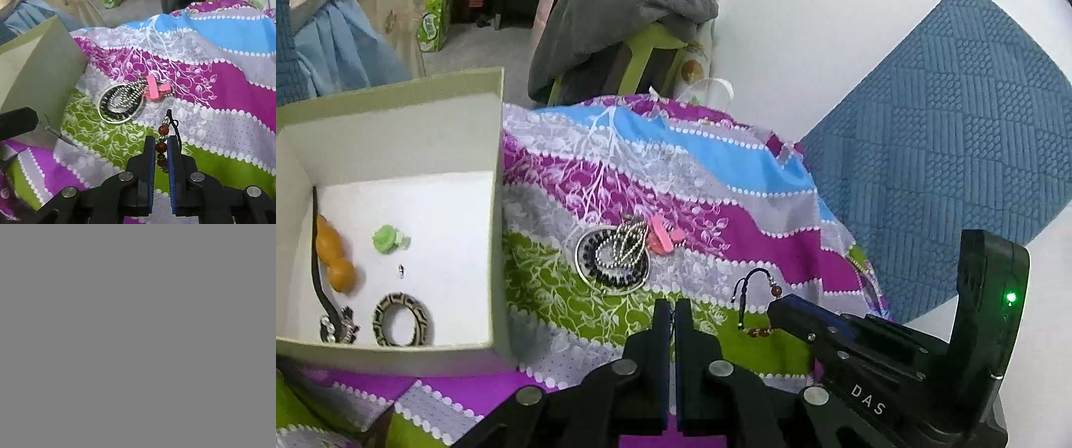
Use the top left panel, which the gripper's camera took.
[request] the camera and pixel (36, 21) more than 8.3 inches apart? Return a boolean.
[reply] True
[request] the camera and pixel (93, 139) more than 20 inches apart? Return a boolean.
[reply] False
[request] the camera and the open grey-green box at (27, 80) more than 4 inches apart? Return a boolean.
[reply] True
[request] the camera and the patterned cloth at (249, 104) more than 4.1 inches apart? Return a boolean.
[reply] True
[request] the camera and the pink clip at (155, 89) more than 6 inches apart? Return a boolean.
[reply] True
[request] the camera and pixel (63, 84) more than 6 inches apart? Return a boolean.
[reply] True
